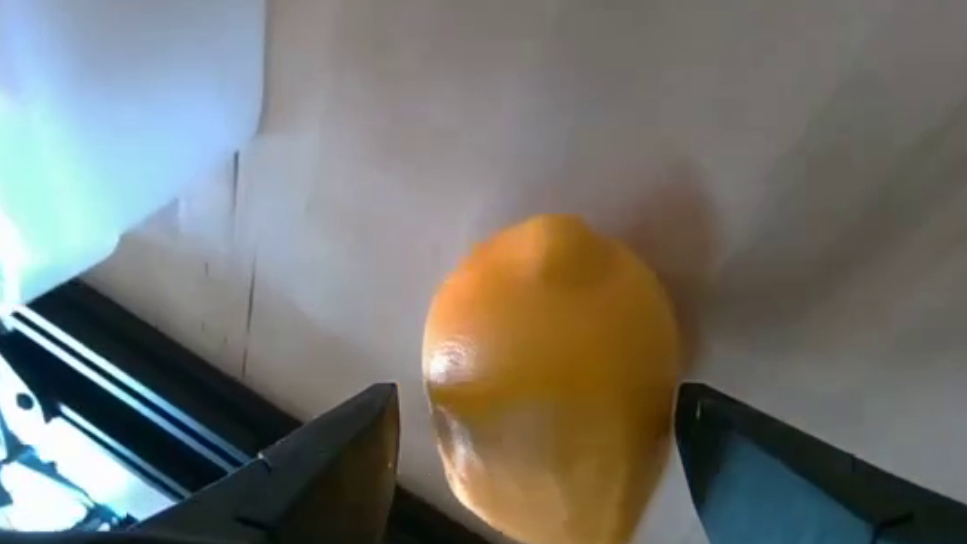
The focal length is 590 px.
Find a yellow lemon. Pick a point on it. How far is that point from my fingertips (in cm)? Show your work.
Where the fingertips would meet: pixel (546, 414), depth ≈ 11.0 cm
Yellow lemon: pixel (550, 331), depth ≈ 9.4 cm
Ahead = object depth − fingertip depth = 9.4 − 11.0 = -1.6 cm
Right of the fingertips ≈ -0.1 cm
Down from the fingertips ≈ -1.6 cm
Distance = √(ahead² + right² + down²) = √((-1.6)² + (-0.1)² + (-1.6)²) = 2.3 cm
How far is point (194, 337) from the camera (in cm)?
20.8
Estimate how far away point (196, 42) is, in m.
0.109
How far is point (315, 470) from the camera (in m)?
0.070
